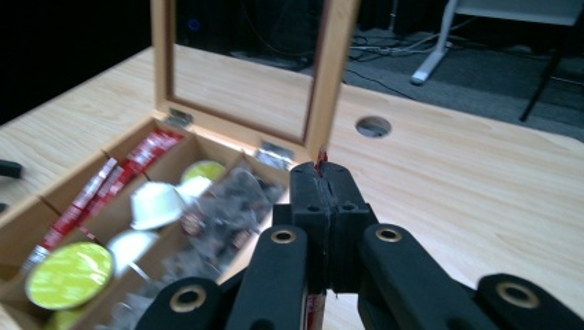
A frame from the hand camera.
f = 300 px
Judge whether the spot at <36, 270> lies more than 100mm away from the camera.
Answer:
yep
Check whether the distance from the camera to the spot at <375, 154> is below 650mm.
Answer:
yep
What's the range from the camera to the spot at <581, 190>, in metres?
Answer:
That's 0.325m.
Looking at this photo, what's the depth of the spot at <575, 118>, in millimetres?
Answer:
About 1320mm from the camera.
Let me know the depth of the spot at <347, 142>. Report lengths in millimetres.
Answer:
Roughly 408mm.
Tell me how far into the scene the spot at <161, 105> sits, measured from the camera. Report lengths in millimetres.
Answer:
Depth: 361mm.
